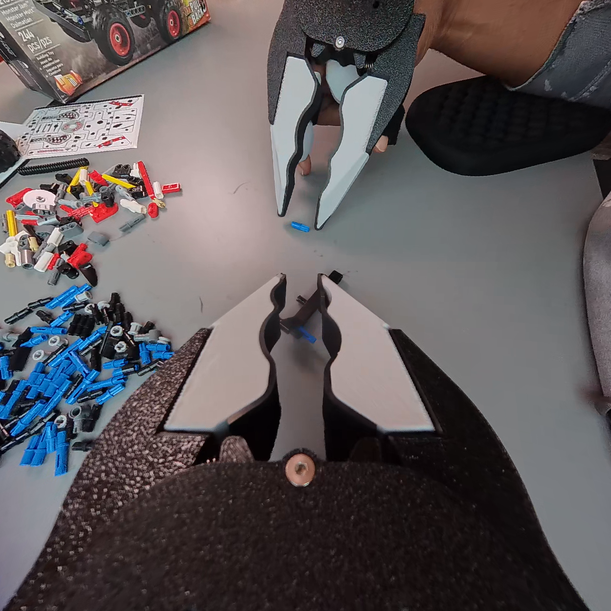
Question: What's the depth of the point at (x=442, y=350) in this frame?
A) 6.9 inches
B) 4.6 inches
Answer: A

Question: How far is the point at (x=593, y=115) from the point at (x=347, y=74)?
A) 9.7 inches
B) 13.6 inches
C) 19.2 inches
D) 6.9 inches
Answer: A

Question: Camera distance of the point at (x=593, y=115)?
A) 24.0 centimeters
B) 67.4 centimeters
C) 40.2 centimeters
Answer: A

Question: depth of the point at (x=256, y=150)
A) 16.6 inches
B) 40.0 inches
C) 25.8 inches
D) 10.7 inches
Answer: D

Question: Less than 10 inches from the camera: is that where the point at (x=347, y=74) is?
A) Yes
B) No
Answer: A

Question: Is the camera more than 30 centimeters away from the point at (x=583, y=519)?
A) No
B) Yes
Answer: A

